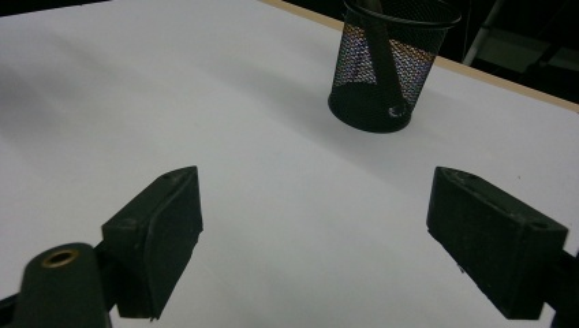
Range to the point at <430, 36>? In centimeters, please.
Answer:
21.6 centimeters.
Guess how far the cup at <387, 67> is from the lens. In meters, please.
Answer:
0.229 meters.
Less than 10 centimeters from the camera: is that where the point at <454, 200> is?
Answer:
Yes.
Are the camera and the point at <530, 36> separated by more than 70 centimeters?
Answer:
Yes.
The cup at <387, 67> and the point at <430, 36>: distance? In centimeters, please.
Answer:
3.6 centimeters.
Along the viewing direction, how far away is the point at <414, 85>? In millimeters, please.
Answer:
246 millimeters.
